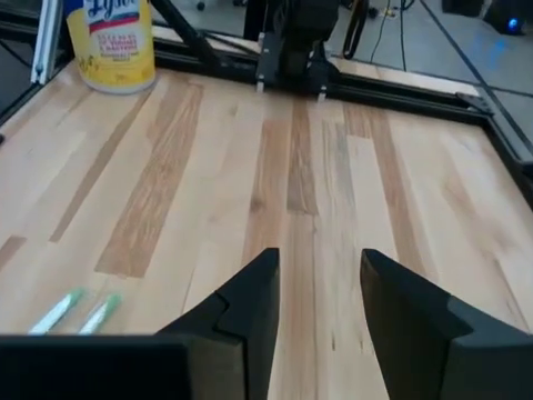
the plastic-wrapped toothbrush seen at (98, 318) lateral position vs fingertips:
left by 17 centimetres
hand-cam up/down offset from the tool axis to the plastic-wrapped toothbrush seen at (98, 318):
down by 14 centimetres
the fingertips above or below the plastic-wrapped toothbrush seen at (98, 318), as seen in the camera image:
above
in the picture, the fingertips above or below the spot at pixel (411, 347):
above
